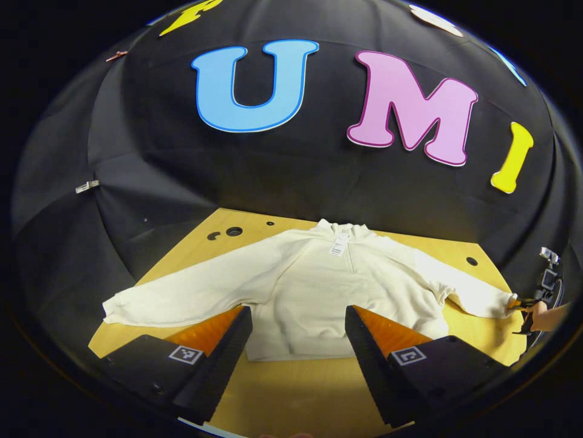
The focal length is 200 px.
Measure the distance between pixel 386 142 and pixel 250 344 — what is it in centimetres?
56.3

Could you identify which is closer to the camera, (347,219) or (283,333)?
(283,333)

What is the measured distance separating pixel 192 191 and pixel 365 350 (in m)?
0.756

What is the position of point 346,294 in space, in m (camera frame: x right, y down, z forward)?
(0.121, 0.189, 0.390)

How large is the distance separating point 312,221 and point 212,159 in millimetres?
413

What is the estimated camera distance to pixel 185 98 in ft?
1.304

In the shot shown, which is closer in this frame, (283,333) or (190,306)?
(283,333)

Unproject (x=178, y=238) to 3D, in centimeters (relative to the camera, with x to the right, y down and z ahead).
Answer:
(-48.7, 9.3, 73.0)

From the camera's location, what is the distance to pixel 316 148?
0.460 m

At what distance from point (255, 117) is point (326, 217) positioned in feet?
1.356

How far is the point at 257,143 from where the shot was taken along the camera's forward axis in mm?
480

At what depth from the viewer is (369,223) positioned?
0.609 m

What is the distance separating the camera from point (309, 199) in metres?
0.598

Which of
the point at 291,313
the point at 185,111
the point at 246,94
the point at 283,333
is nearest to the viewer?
the point at 283,333

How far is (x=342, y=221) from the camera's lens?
0.637 metres

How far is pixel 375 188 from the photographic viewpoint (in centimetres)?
50.6

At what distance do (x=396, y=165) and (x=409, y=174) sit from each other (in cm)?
4.8

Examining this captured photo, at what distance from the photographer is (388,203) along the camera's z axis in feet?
1.750

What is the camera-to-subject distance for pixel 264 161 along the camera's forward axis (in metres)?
0.523

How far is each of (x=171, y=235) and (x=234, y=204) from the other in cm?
33.1

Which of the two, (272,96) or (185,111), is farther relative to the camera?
(185,111)

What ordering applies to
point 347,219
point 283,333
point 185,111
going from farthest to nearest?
point 347,219
point 185,111
point 283,333

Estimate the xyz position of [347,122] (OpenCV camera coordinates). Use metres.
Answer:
(0.128, -0.257, 0.390)
